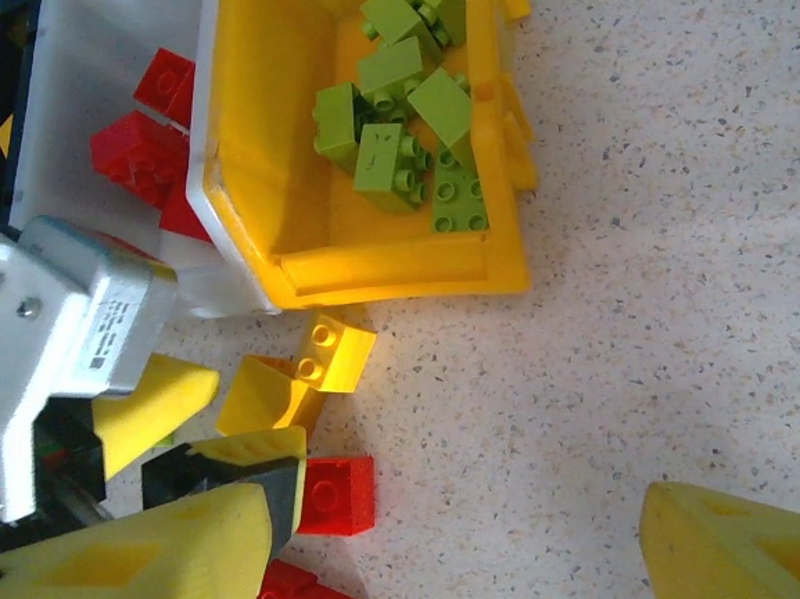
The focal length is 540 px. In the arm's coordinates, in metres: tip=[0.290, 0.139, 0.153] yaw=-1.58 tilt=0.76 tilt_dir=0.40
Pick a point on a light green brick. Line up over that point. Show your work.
Light green brick: at (393, 161)
Going straight down, the gripper lands at: (576, 464)
Offset right in the image ≈ -0.065 m
Offset up in the image ≈ 0.128 m
Image right, in the arm's axes = (cos(yaw), sin(yaw)) = (cos(-1.58), sin(-1.58)) = (-0.009, -1.000)
Image up, in the arm's axes = (-sin(yaw), cos(yaw)) = (1.000, -0.009)
Move = offset right × image right + offset up × image up = -0.065 × (-0.009, -1.000) + 0.128 × (1.000, -0.009) = (0.129, 0.064) m
Goal = tip + move = (0.290, 0.139) + (0.129, 0.064) = (0.419, 0.203) m
Distance to move = √(0.129² + 0.064²) = 0.144 m
Already lined up (within 0.02 m)? 0.144 ≥ 0.02, so no
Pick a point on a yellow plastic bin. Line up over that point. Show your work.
Yellow plastic bin: at (259, 119)
Going straight down, the gripper lands at: (576, 464)
Offset right in the image ≈ -0.116 m
Offset up in the image ≈ 0.146 m
Image right, in the arm's axes = (cos(yaw), sin(yaw)) = (cos(-1.58), sin(-1.58)) = (-0.009, -1.000)
Image up, in the arm's axes = (-sin(yaw), cos(yaw)) = (1.000, -0.009)
Move = offset right × image right + offset up × image up = -0.116 × (-0.009, -1.000) + 0.146 × (1.000, -0.009) = (0.147, 0.115) m
Goal = tip + move = (0.290, 0.139) + (0.147, 0.115) = (0.437, 0.254) m
Distance to move = √(0.147² + 0.115²) = 0.187 m
Already lined up (within 0.02 m)? 0.187 ≥ 0.02, so no
